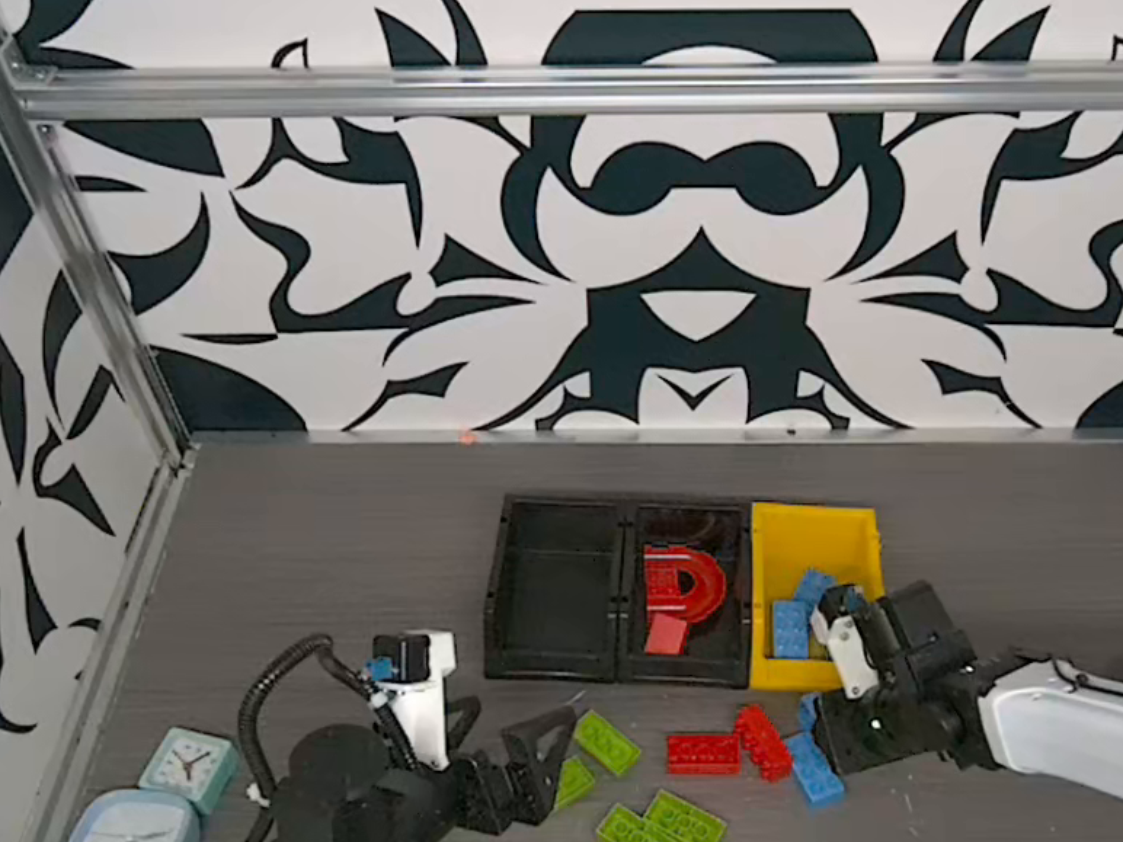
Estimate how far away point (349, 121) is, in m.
1.002
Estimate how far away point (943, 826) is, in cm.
95.0
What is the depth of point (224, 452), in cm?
126.2
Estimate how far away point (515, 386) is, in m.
1.236
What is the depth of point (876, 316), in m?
1.174
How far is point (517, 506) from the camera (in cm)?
107.7
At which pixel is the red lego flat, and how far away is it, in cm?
(690, 754), 97.9 cm
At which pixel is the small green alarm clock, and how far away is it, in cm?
(201, 767), 95.5 cm
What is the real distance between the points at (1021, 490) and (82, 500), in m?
1.004
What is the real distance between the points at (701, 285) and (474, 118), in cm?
27.1
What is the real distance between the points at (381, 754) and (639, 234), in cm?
63.8
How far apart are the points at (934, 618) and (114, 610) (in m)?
0.846
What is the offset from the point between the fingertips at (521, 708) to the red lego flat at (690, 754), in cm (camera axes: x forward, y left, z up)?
14.9, -13.3, -6.1
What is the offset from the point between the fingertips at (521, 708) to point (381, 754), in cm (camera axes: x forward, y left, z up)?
-18.0, 6.2, -0.2
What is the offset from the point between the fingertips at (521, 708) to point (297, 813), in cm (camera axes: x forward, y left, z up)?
-21.4, 10.1, -2.9
